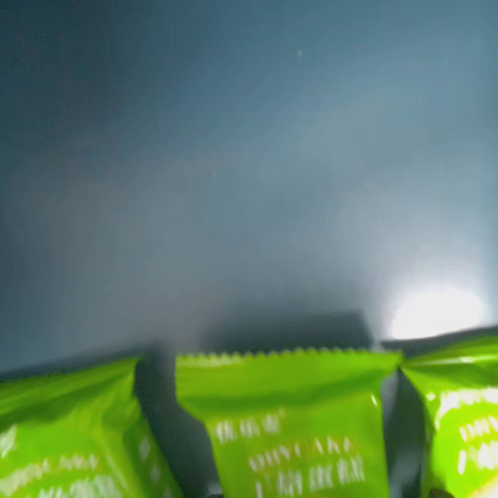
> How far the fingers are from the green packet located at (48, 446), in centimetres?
It's 6.3 cm.
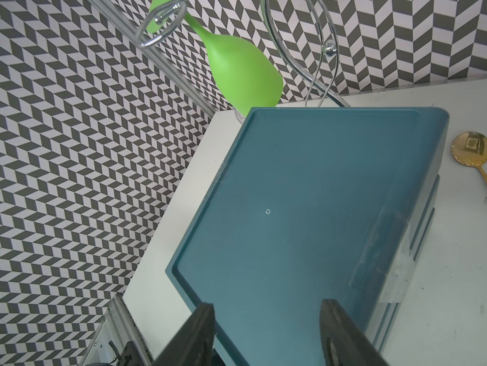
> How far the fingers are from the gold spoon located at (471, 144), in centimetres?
It's 39.0 cm.
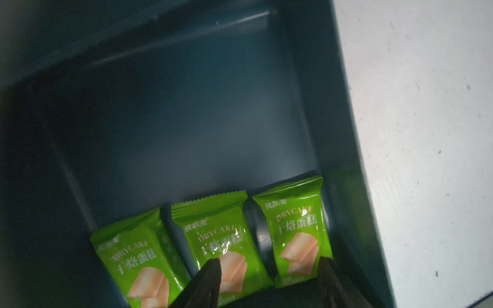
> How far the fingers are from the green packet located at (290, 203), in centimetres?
It's 4.5 cm.
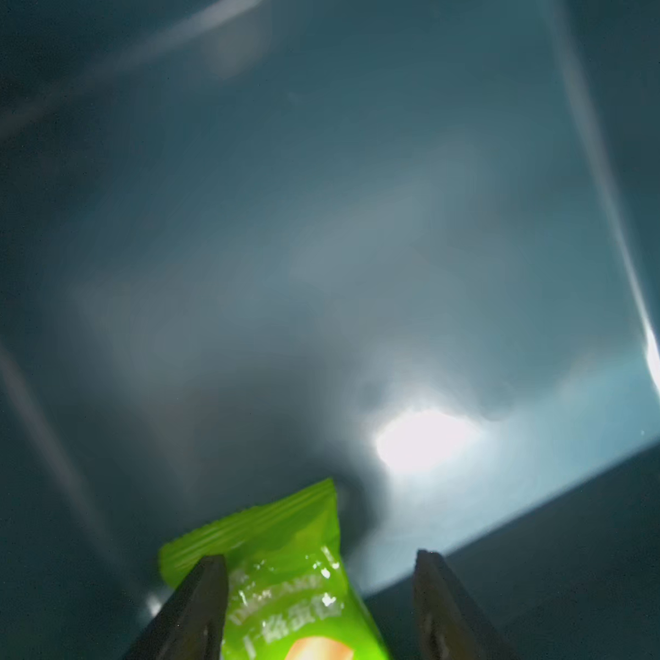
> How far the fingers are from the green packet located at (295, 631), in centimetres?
It's 3.9 cm.
